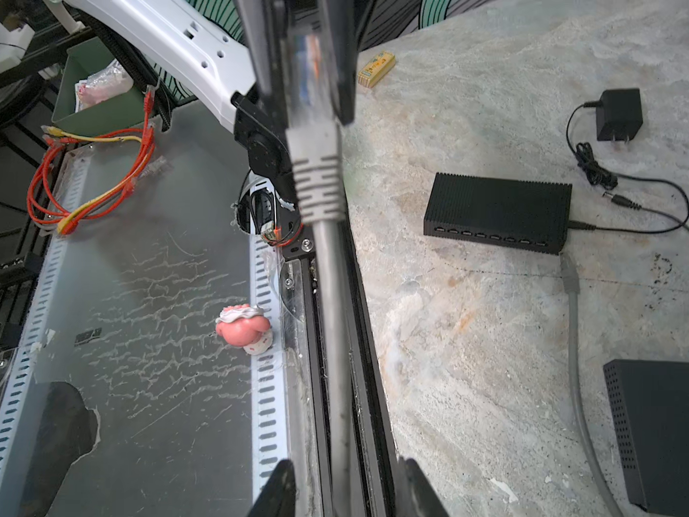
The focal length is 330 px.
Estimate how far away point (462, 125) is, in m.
0.442
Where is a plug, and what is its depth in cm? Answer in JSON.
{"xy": [618, 111], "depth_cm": 36.2}
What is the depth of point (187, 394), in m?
0.380
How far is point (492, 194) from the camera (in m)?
0.359
